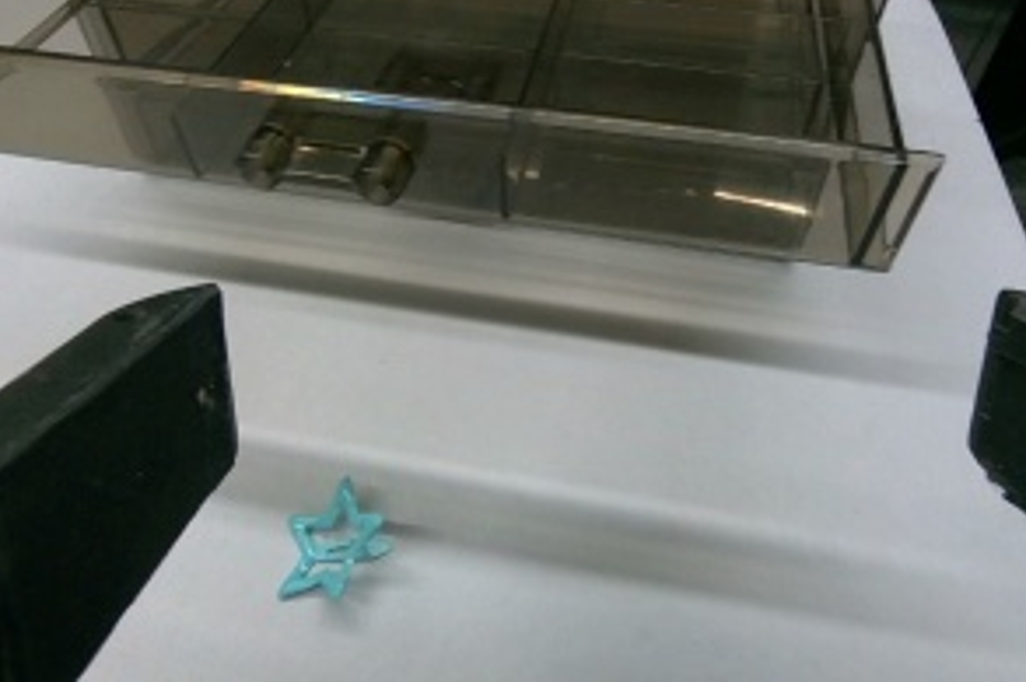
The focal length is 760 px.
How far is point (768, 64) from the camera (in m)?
0.213
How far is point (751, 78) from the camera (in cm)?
21.2
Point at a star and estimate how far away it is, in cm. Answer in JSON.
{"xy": [327, 543], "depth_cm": 18.1}
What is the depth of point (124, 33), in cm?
23.2
